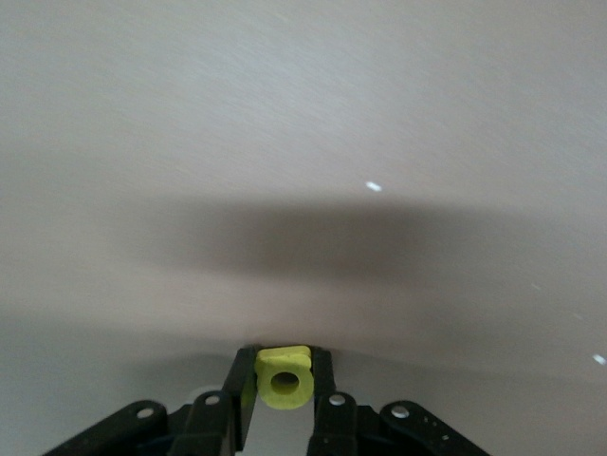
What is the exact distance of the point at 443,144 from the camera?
14.0cm

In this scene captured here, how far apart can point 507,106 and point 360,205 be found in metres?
0.07

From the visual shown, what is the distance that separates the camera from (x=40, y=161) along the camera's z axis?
0.15 meters

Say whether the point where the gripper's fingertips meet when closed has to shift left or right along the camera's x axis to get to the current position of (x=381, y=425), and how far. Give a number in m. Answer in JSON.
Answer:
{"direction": "right", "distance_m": 0.033}

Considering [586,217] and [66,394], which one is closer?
[586,217]

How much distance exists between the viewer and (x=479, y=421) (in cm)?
16.2

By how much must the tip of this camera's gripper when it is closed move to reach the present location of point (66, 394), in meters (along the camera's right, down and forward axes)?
(-0.099, 0.012, 0.001)

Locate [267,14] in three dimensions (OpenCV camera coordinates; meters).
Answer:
(-0.014, -0.079, 0.133)

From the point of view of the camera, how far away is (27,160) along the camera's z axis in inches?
5.75

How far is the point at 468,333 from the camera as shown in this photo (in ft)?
0.51

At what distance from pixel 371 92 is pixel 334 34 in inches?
0.97

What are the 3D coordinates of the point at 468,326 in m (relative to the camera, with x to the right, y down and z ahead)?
(0.068, 0.039, 0.154)

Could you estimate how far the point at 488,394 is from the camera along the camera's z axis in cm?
15.9

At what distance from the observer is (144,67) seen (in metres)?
0.14

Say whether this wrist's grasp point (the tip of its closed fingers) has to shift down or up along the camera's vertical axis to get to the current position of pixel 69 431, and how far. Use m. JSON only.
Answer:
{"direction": "down", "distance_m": 0.030}

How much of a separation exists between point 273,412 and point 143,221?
101 millimetres

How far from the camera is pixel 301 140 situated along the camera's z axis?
14.1 centimetres

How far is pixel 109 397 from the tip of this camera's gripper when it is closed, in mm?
80

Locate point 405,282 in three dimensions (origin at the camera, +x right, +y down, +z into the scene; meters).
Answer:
(0.041, 0.021, 0.151)

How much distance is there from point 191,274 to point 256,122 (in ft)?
0.22

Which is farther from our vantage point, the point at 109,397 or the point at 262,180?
the point at 109,397

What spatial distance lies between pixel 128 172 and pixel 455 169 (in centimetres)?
12.9

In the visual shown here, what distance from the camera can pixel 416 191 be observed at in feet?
0.47

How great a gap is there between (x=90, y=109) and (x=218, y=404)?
0.12 m
